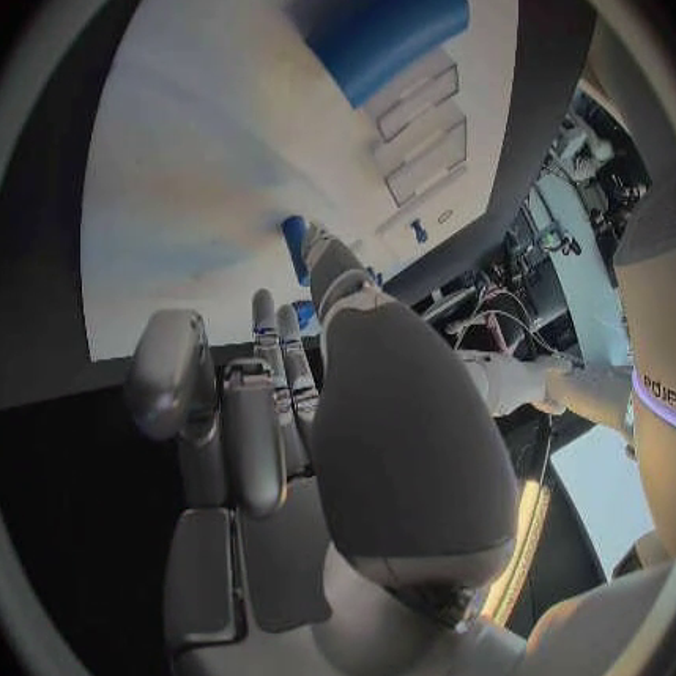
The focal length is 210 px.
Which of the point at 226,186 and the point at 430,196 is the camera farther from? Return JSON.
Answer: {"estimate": "point at 430,196"}
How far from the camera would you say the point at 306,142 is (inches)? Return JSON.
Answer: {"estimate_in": 3.9}
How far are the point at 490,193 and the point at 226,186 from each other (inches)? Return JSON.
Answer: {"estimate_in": 12.6}
